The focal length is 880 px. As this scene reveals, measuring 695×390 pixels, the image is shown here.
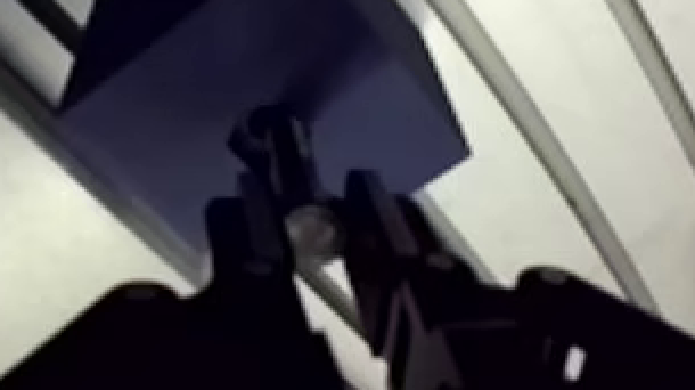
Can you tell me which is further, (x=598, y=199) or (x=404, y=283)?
(x=598, y=199)

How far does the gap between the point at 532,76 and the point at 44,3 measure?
0.535 feet

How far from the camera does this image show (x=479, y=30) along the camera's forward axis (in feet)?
0.935

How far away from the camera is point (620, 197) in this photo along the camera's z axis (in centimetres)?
32.8

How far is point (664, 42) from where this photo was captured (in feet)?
0.949

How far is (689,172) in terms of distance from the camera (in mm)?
325

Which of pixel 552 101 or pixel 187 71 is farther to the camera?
pixel 552 101

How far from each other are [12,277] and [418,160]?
0.558 ft

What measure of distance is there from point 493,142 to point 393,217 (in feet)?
0.502

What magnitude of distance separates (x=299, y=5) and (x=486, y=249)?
0.168 m

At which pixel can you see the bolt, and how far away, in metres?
(272, 147), 0.199 metres

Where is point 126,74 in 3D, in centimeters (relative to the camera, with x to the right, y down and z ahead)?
(-5.1, -2.8, 19.6)

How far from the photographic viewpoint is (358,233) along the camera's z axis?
16.5 centimetres

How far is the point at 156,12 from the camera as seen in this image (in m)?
0.205

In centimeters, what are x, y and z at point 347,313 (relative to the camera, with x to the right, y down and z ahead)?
(0.1, 4.7, 35.1)

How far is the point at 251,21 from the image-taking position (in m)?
0.192

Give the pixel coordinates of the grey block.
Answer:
(254, 26)

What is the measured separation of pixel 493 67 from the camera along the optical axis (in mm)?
295

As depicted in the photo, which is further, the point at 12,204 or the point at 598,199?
the point at 598,199
